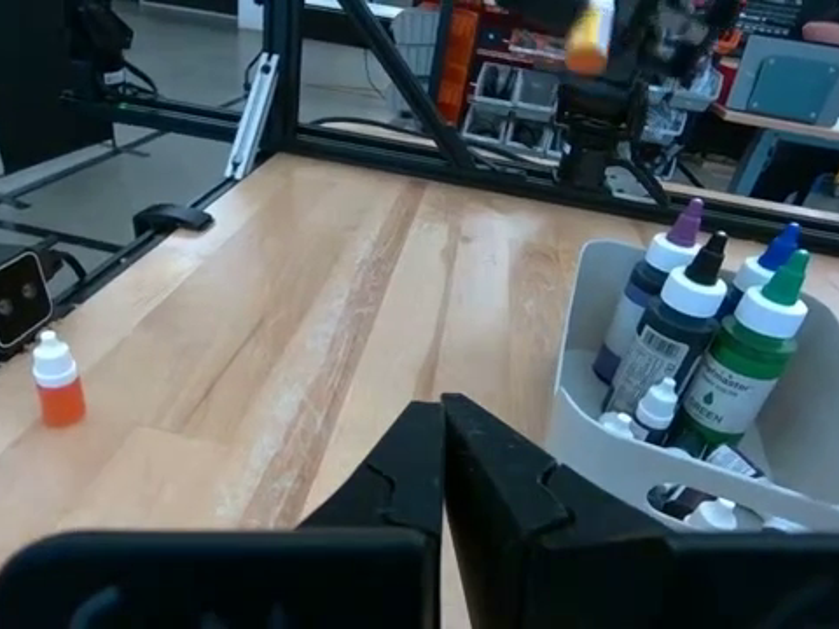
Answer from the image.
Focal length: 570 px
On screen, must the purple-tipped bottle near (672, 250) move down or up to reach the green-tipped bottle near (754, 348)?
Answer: down
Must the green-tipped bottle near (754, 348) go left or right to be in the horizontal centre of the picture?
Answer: left
